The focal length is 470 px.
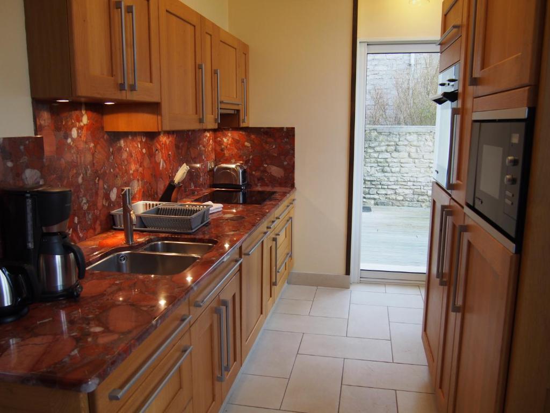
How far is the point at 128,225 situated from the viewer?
217cm

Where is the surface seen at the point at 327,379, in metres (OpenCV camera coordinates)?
(0.31, 1.01, 2.72)

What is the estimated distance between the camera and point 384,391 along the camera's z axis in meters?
2.61

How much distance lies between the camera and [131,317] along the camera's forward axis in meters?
1.39

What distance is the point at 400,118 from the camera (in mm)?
4047

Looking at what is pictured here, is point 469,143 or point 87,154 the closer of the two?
point 469,143

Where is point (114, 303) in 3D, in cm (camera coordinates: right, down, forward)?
(-52, 31, 150)

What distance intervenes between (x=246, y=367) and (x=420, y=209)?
2.27 m

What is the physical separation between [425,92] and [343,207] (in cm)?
120

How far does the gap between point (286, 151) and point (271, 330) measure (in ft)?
5.10

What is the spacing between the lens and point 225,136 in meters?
4.12

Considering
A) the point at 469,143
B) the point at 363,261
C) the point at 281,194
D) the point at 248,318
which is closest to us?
the point at 469,143

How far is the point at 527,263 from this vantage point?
125 cm

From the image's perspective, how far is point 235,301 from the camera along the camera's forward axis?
7.82 feet

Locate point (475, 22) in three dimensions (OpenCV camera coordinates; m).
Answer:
(0.76, -0.70, 1.77)

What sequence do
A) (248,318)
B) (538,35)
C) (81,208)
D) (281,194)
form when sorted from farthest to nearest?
1. (281,194)
2. (248,318)
3. (81,208)
4. (538,35)

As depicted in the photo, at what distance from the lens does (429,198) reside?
4.18 meters

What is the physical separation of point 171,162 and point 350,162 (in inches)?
62.1

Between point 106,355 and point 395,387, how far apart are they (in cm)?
195

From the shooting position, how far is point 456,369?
1.95m

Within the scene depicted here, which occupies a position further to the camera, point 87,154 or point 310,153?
point 310,153

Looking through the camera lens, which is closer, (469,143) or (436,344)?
(469,143)

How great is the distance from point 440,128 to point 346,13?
175 cm
